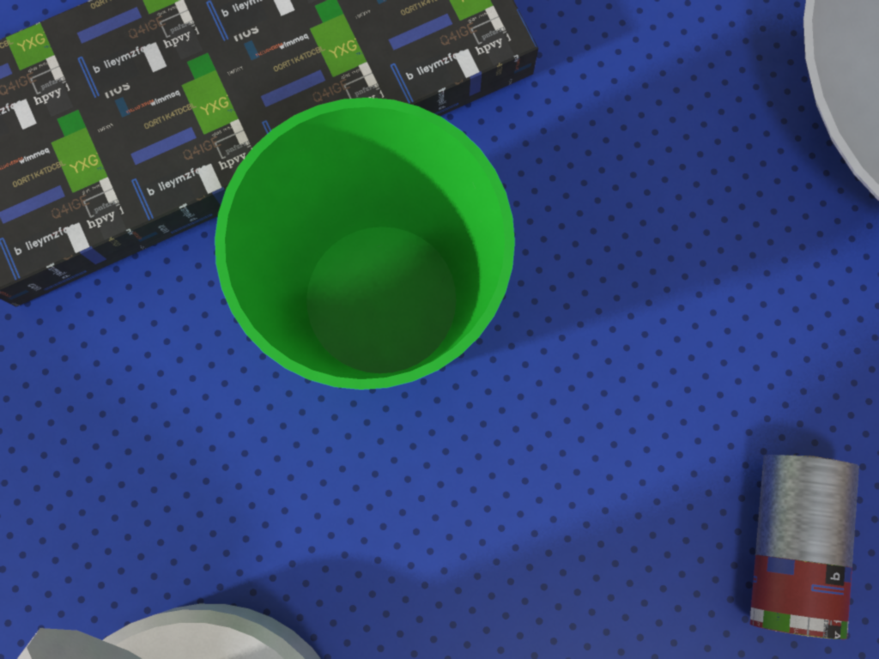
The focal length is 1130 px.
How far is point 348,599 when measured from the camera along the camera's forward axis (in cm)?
41.7

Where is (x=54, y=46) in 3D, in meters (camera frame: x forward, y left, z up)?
(0.424, 0.145, 0.107)

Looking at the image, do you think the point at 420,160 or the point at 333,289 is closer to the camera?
the point at 420,160

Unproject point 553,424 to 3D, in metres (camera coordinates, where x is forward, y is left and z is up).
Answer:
(0.427, -0.043, -0.036)

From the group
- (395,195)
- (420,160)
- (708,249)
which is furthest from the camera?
(708,249)

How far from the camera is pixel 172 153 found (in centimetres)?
41.7

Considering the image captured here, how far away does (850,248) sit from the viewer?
438mm

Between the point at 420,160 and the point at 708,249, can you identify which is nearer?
the point at 420,160

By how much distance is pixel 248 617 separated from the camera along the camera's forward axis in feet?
1.284

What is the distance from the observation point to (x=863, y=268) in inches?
17.19

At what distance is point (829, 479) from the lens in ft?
1.282

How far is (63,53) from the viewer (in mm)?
424

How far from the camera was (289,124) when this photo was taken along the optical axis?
0.345m

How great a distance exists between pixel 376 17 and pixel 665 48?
11.8 centimetres

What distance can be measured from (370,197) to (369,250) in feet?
0.100

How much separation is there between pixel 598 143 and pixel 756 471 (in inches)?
5.54

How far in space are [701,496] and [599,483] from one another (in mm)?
39
